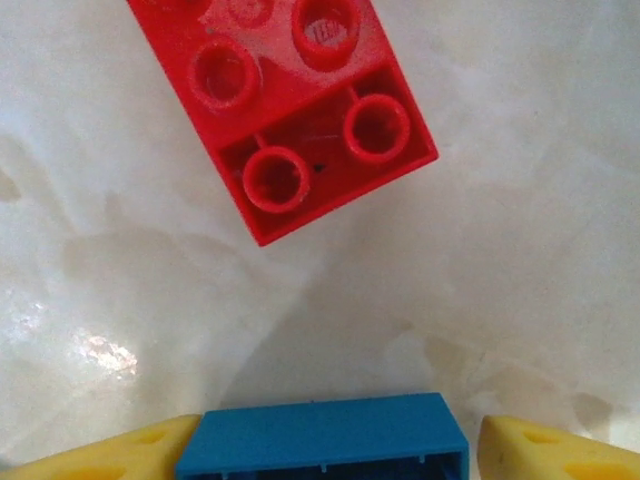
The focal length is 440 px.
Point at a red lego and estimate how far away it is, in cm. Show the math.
Pixel: (292, 88)
Endpoints: (193, 124), (382, 29)
Size in the image = sqrt((382 - 193)^2 + (124 - 29)^2) = 212 px
True size ≈ 3.0 cm
Distance = focal length * true size / size in the image = 440 * 3.0 / 212 = 6.2 cm
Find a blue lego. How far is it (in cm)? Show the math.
Pixel: (318, 448)
Endpoints: (178, 464), (468, 464)
Size in the image = 468 - 178 = 290 px
True size ≈ 4.8 cm
Distance = focal length * true size / size in the image = 440 * 4.8 / 290 = 7.3 cm
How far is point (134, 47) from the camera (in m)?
0.080
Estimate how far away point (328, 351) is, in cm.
9.1
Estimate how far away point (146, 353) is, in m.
0.090
